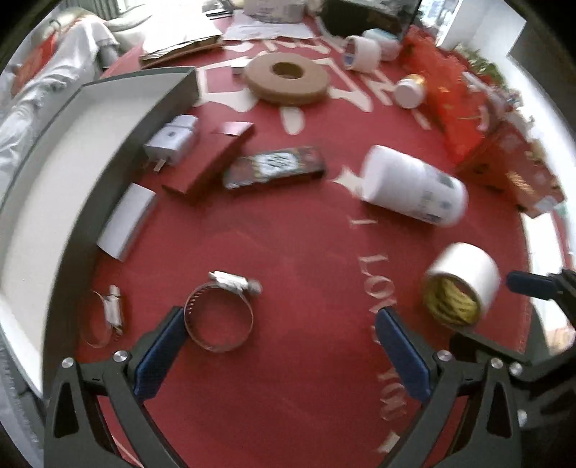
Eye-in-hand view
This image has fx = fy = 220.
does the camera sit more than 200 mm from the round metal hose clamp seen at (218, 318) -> no
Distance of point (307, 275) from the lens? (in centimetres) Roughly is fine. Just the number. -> 14
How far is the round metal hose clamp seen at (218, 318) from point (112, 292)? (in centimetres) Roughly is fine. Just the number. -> 8
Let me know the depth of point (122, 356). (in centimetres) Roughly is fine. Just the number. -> 6
